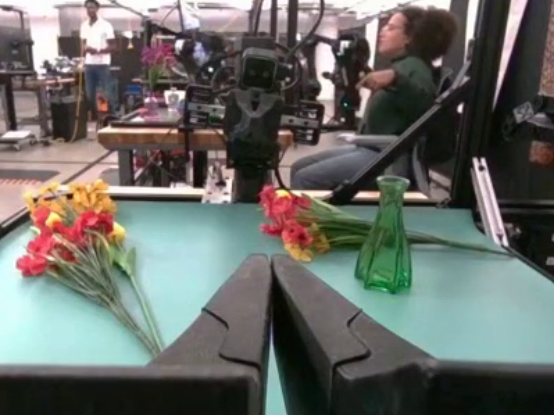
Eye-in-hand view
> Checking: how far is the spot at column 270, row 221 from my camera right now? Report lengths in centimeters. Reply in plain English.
Relative to the camera, the spot at column 270, row 221 sits at a depth of 73.8 centimeters.
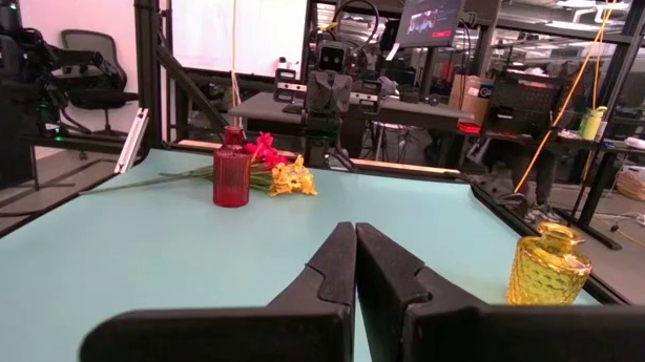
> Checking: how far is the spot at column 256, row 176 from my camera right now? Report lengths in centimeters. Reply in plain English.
Relative to the camera, the spot at column 256, row 176 sits at a depth of 63.9 centimeters.
